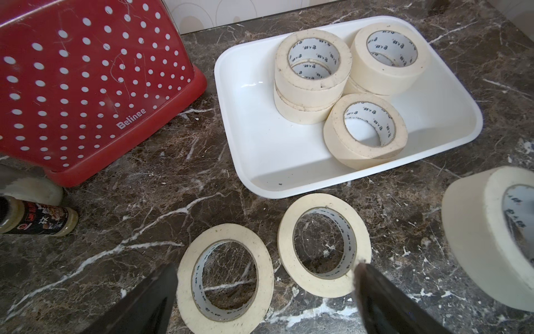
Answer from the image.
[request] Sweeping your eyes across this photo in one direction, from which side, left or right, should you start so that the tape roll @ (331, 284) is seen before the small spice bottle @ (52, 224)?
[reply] right
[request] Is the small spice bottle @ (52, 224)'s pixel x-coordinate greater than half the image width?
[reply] no
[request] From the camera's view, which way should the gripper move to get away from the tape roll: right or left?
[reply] left
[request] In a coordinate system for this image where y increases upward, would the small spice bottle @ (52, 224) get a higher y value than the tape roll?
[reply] yes
